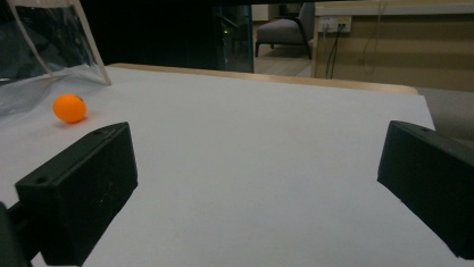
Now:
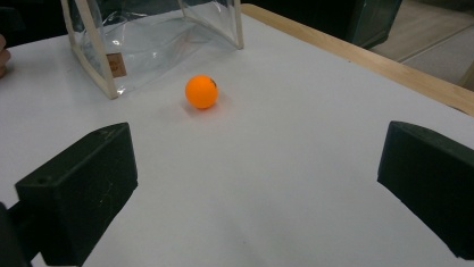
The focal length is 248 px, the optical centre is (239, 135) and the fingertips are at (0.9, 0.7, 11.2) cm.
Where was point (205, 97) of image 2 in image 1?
[74, 111]
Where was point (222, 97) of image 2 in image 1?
[93, 112]
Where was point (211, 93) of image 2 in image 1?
[80, 107]
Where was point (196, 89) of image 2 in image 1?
[63, 105]
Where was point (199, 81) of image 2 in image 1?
[65, 97]
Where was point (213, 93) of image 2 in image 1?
[81, 107]
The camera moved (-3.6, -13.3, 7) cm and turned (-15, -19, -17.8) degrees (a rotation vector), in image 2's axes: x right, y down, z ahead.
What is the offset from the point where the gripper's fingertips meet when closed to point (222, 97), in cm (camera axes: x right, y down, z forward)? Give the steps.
In image 1: (93, 112)
Lens distortion: small
Without the rotation = (93, 112) rotated by (15, 19, 17.8) degrees = (204, 20)
Disparity in y = 20 - 97 = -77 px
Pixels from centre = 20 - 135 = -115 px
Depth = (focal length * move down - pixels from centre * move ahead) / disparity = (248 * (-13.3) - (-115) * 7) / (-77) = (-3298.4 - (-805)) / (-77) = -2493.4 / (-77) = 32.4 cm
Right of the camera = (x - centre x) * depth / focal length = (222 - 239) * 32.4 / 248 = -2.2 cm
Down from the camera = (y - centre y) * depth / focal length = (97 - 135) * 32.4 / 248 = -5.0 cm
From the fingertips = (right, down, depth) - fingertips = (-2.2, -5.0, 32.4) - (0.9, 0.7, 11.2) = (-3.1, -5.7, 21.2) cm
Between the fingers? no
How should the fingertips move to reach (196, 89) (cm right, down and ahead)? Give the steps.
In image 1: (63, 105)
Lens distortion: small
Without the rotation = (63, 105) rotated by (15, 19, 17.8) degrees = (181, 8)
Disparity in y = 8 - 89 = -81 px
Pixels from centre = 8 - 135 = -127 px
Depth = (focal length * move down - pixels from centre * move ahead) / disparity = (248 * (-13.3) - (-127) * 7) / (-81) = (-3298.4 - (-889)) / (-81) = -2409.4 / (-81) = 29.7 cm
Right of the camera = (x - centre x) * depth / focal length = (196 - 239) * 29.7 / 248 = -5.1 cm
Down from the camera = (y - centre y) * depth / focal length = (89 - 135) * 29.7 / 248 = -5.5 cm
From the fingertips = (right, down, depth) - fingertips = (-5.1, -5.5, 29.7) - (0.9, 0.7, 11.2) = (-6.0, -6.2, 18.5) cm
Between the fingers? no
